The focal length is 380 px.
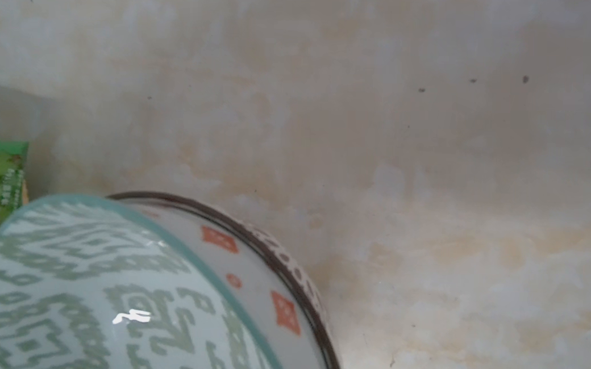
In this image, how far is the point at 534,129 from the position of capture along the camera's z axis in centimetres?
12.8

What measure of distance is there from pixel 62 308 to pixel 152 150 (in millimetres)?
74

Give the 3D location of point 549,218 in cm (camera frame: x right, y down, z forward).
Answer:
(8.8, 1.1, 12.9)

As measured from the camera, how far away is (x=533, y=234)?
13.1 centimetres

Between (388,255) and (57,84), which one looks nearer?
(388,255)

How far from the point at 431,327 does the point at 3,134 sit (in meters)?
0.217

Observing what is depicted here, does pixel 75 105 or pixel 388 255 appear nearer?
pixel 388 255

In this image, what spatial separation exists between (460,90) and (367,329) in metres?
0.092

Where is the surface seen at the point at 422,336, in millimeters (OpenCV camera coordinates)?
(49, 55, 146)

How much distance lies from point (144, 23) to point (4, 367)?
0.129 m

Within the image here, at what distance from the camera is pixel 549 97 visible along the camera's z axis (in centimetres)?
12.6

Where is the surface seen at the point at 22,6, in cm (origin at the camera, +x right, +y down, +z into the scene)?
(-13.0, -7.9, 18.7)

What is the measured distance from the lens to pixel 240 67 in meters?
0.158

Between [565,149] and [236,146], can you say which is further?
[236,146]

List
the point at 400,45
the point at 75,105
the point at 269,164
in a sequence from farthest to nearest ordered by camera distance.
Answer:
1. the point at 75,105
2. the point at 269,164
3. the point at 400,45

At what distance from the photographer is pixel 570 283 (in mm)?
130

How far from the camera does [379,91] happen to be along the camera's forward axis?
142 mm

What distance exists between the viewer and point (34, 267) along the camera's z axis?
0.370 ft

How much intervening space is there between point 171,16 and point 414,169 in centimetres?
11.7

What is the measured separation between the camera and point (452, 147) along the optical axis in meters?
0.136

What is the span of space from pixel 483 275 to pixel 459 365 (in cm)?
3.5

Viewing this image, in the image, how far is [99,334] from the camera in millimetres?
125

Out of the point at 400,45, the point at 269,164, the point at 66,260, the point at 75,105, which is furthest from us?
the point at 75,105
